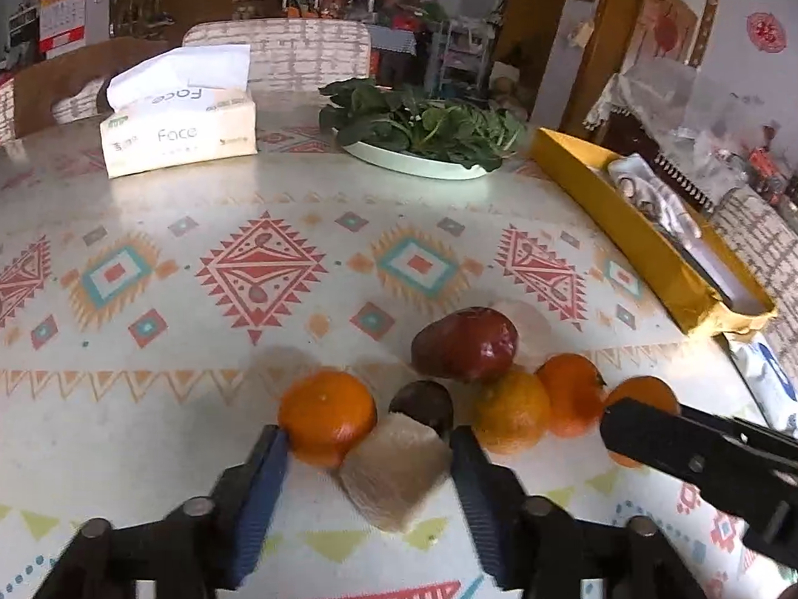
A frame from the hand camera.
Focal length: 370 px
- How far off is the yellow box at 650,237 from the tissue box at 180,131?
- 15.9 inches.
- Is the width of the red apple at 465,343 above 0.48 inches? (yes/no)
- Yes.
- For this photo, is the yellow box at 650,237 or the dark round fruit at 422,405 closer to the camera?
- The dark round fruit.
